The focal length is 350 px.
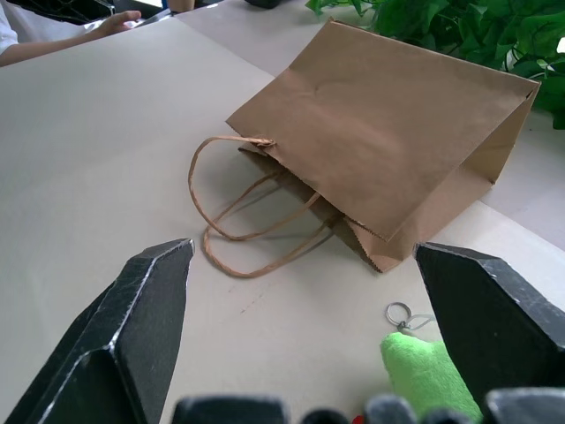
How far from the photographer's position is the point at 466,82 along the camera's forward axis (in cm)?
24.5

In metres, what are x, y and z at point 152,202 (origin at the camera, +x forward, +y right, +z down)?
(0.314, -0.114, -0.009)

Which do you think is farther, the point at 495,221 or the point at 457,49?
the point at 457,49

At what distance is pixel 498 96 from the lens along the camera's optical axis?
23.1 centimetres

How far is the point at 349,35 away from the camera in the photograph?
314 millimetres

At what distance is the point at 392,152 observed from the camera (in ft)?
0.79

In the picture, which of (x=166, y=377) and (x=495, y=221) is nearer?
(x=166, y=377)

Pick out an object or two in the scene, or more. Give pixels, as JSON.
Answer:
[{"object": "small key ring", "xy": [399, 313]}]

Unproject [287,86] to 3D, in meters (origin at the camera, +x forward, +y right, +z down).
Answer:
(0.319, 0.008, -0.116)

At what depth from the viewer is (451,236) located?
0.26 m

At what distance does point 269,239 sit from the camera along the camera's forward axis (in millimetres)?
274

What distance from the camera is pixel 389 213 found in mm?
224

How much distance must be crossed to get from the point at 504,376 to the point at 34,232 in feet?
1.14

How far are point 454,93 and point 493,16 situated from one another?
198 millimetres

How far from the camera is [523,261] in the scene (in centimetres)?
24.4

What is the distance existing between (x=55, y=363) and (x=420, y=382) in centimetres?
16.4

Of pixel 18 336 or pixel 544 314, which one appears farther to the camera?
pixel 18 336
